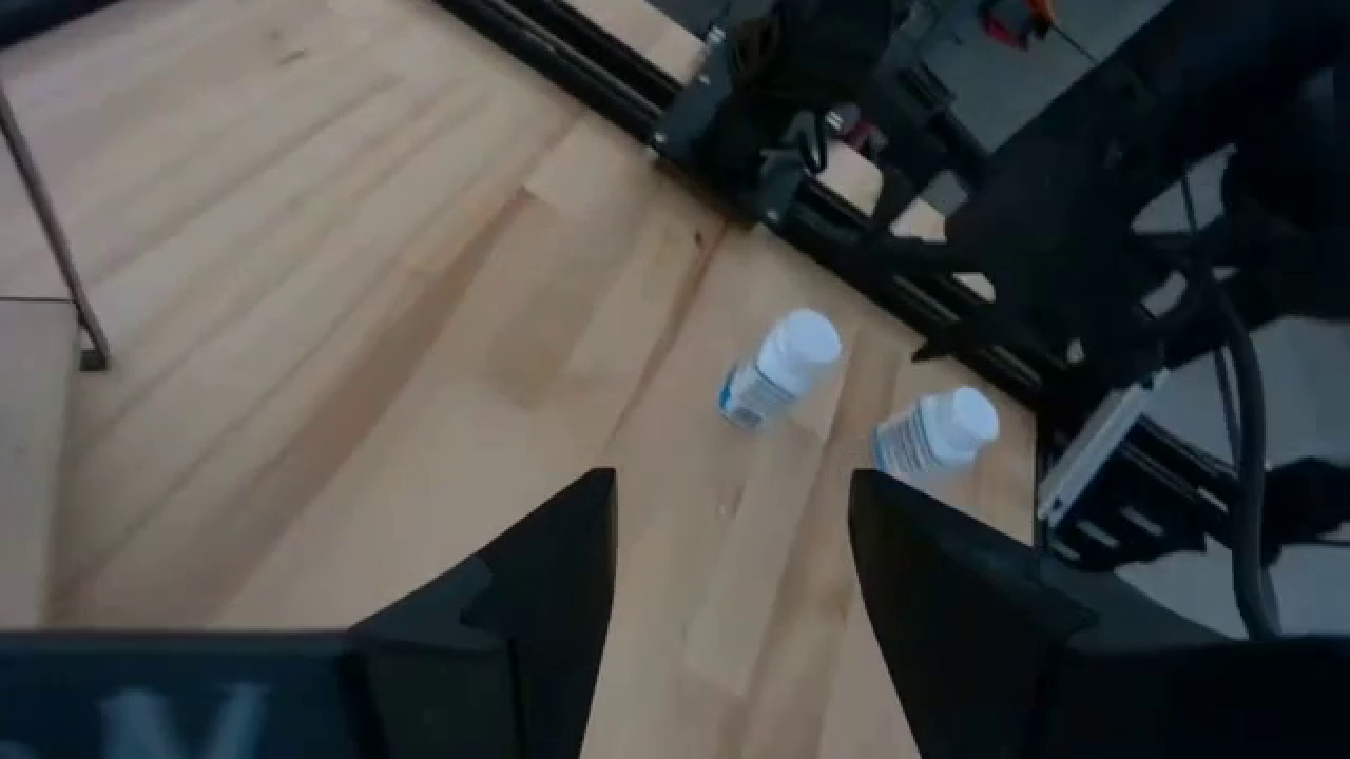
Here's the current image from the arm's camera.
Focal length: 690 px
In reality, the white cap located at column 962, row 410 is 4.4 cm wide.
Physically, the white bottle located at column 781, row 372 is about 9.3 cm in length.
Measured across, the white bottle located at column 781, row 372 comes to 3.7 cm.
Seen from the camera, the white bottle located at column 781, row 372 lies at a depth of 41.2 cm.
